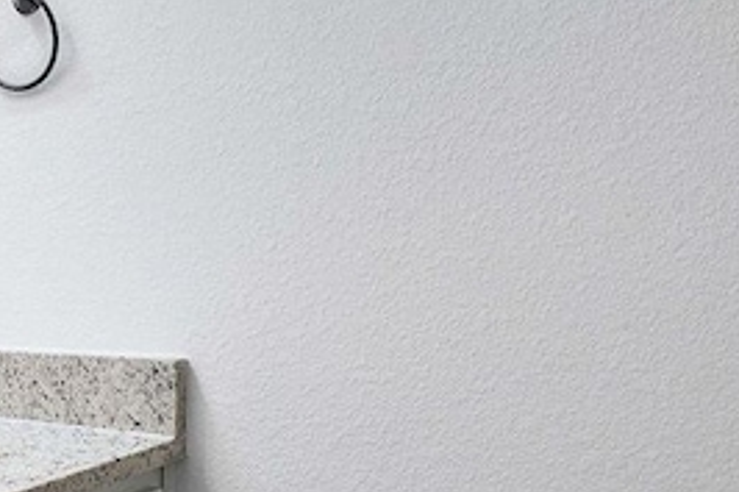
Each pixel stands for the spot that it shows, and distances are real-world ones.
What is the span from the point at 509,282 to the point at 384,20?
1.14 feet

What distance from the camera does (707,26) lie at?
1038 millimetres

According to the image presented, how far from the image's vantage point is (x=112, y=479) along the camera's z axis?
992mm

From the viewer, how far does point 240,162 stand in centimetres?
117

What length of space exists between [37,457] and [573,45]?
0.77m

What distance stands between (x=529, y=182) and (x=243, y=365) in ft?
1.36

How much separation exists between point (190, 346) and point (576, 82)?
0.57m

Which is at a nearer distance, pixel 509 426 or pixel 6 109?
pixel 509 426

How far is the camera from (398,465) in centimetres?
110

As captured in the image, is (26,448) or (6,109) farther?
(6,109)

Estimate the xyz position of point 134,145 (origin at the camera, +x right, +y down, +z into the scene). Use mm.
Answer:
(-327, -140, 1209)

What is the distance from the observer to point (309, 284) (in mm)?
1136

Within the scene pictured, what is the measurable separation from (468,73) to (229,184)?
0.32 meters

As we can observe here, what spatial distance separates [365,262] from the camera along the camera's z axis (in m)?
1.12

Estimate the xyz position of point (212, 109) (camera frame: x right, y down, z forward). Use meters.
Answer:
(-0.21, -0.18, 1.18)

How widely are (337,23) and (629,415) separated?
22.4 inches

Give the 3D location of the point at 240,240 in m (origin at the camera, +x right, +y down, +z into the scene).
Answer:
(-0.17, -0.01, 1.16)

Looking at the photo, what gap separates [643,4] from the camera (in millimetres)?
1055

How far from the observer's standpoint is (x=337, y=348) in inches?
44.2

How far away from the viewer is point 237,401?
116cm
